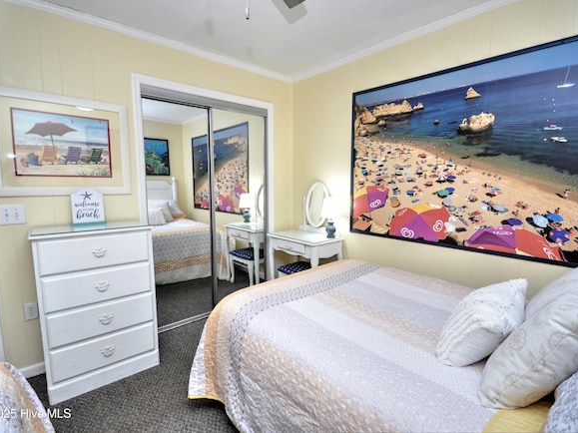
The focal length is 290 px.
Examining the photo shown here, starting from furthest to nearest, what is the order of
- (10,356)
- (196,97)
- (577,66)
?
(196,97) → (10,356) → (577,66)

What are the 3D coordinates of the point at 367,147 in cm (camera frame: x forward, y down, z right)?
(266, -65, 74)

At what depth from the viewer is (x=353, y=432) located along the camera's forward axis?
95 centimetres

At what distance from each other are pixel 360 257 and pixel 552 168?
1612 millimetres

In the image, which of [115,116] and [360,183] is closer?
[115,116]

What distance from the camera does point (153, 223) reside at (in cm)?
264

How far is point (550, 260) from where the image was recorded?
1.73 meters

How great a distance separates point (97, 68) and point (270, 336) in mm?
2313

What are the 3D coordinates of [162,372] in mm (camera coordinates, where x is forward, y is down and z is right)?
(2142, 1144, -923)

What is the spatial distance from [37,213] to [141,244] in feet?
2.37

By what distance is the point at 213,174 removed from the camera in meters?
2.87

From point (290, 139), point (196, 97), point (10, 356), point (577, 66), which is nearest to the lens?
point (577, 66)

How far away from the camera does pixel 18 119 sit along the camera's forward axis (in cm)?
197

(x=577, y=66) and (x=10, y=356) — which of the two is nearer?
(x=577, y=66)

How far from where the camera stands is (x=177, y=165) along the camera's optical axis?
273cm

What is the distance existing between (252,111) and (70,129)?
1.61m

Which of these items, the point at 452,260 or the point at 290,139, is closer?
the point at 452,260

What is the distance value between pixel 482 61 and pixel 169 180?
264cm

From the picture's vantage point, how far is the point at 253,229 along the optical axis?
10.7ft

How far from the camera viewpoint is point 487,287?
1.35 metres

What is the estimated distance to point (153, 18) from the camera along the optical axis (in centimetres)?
218

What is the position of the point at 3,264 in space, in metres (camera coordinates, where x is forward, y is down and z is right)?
(2.00, 0.32, -1.91)

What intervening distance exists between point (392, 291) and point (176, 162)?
2173 mm
